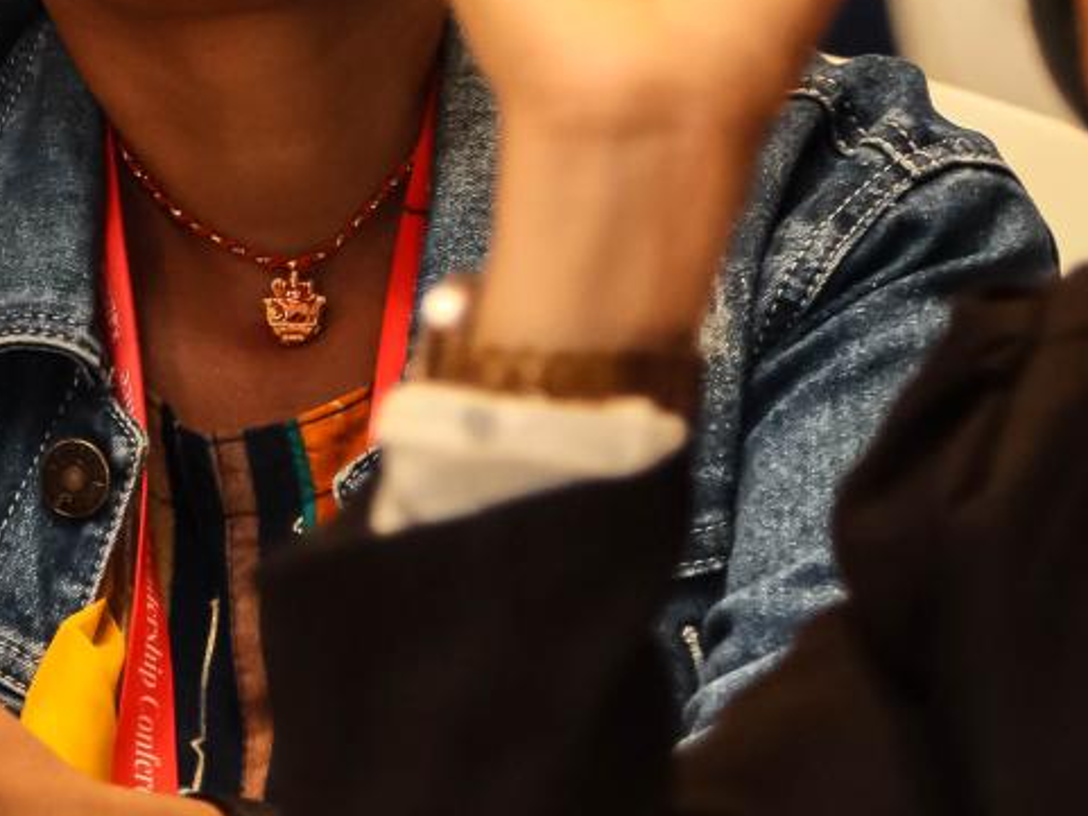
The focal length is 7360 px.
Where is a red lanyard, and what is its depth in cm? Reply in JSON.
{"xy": [134, 398], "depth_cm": 208.9}
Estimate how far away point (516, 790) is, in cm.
158.9
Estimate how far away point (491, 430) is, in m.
1.598
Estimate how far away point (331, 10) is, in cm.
211.9
